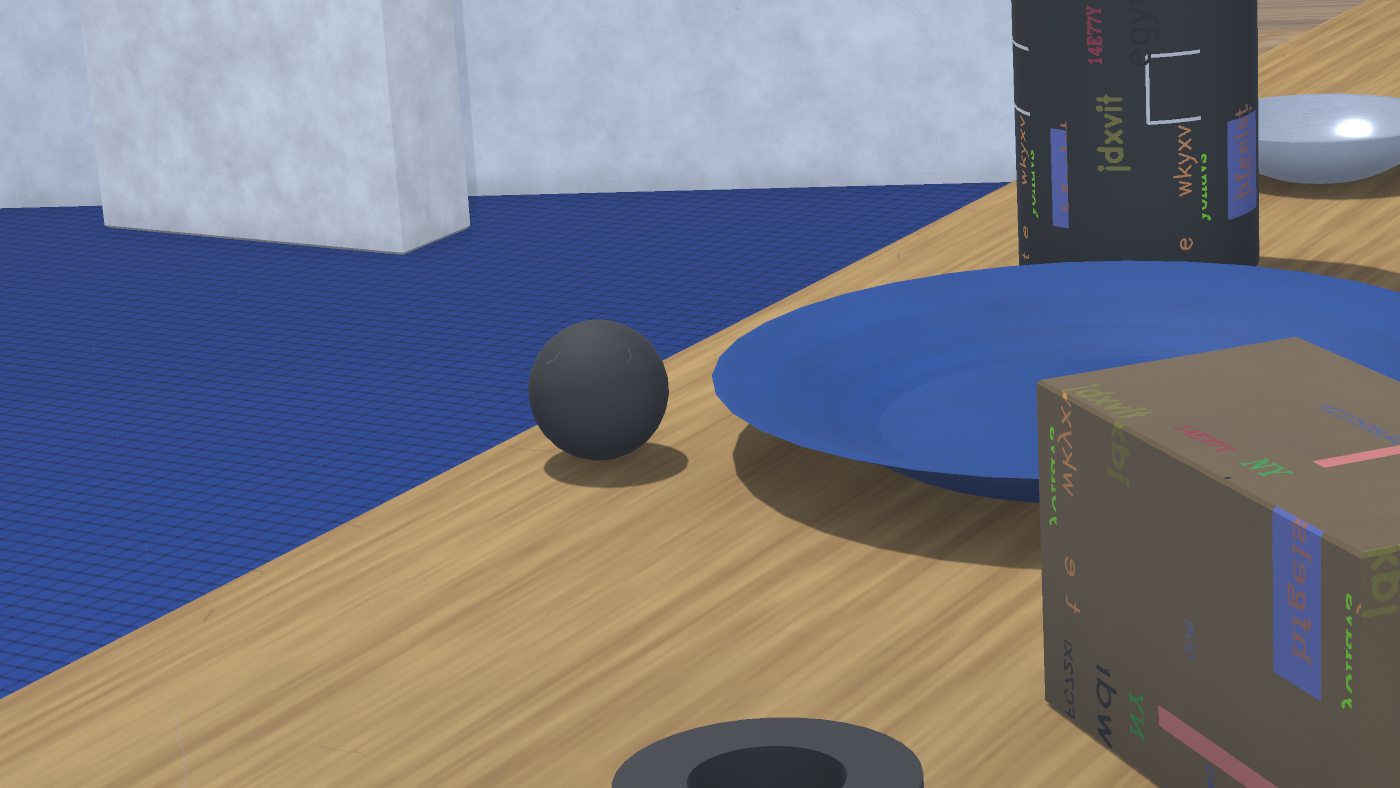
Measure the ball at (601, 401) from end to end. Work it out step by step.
Real span ≈ 3.9 cm
Edges: (576, 323), (620, 456)
Span in pixels = √((620 − 576)² + (456 − 323)²) = 140 px
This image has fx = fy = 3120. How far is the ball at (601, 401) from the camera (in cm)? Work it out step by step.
Distance = focal length × real span ÷ span in pixels = 3120 × 3.9 ÷ 140 = 86.9 cm
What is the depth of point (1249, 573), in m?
0.598
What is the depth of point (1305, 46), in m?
1.419
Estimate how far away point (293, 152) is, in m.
3.892
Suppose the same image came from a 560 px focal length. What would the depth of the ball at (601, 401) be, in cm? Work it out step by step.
Distance = focal length × real span ÷ span in pixels = 560 × 3.9 ÷ 140 = 15.6 cm
